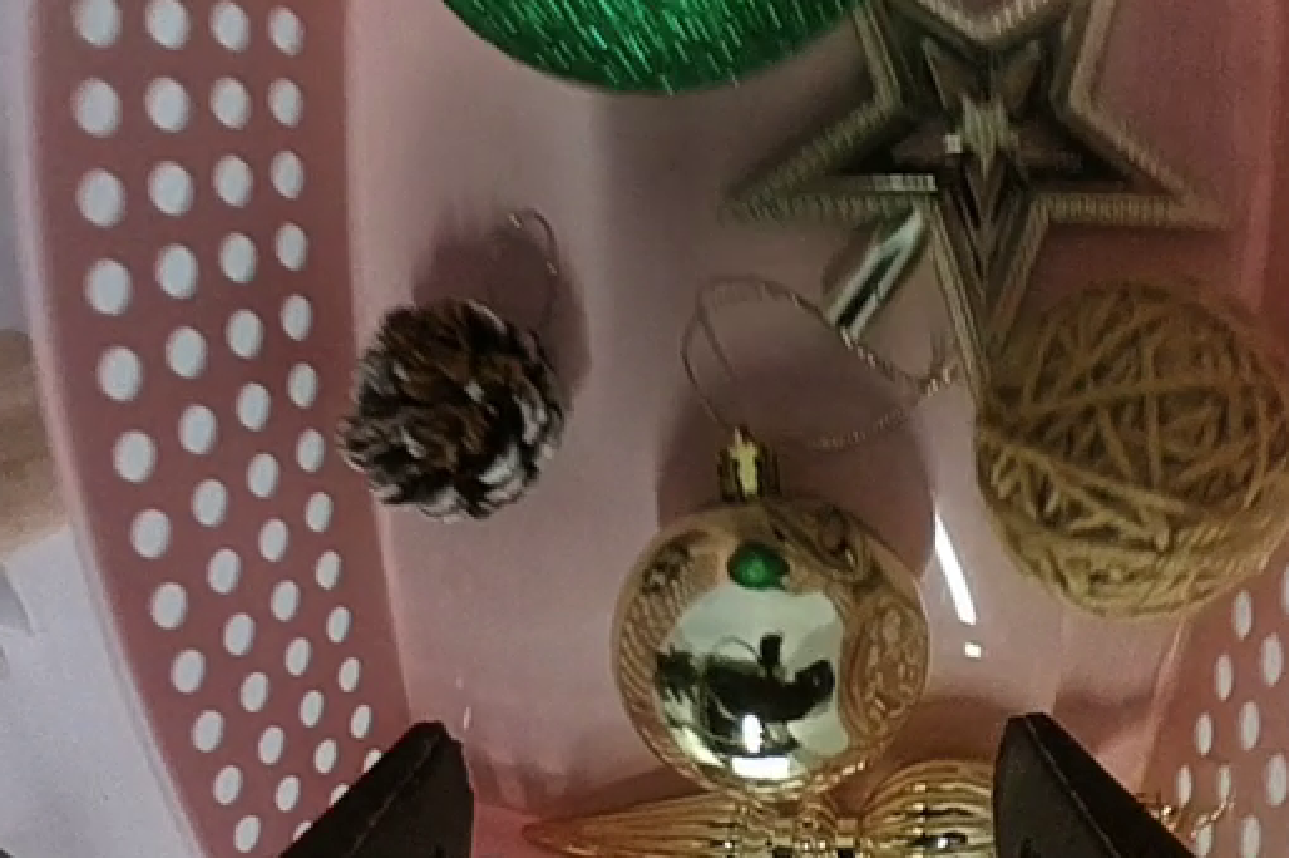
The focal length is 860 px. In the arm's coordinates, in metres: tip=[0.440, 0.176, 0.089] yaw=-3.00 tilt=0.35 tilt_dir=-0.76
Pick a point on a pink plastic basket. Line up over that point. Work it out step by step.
Pink plastic basket: pixel (129, 357)
Spot straight below the gripper: (792, 603)
Gap right in the picture ~ -0.109 m
Gap up in the picture ~ 0.044 m
Picture right, in the arm's axes = (cos(yaw), sin(yaw)) = (cos(-3.00), sin(-3.00)) = (-0.990, -0.141)
Picture up, in the arm's axes = (-sin(yaw), cos(yaw)) = (0.141, -0.990)
Move = gap right * picture right + gap up * picture up = -0.109 * (-0.990, -0.141) + 0.044 * (0.141, -0.990) = (0.114, -0.028) m
New position = tip + move = (0.440, 0.176) + (0.114, -0.028) = (0.554, 0.148) m
Distance to move = sqrt(0.114**2 + (-0.028)**2) = 0.117 m
Already lined up (within 0.02 m)? 0.117 >= 0.02, so no
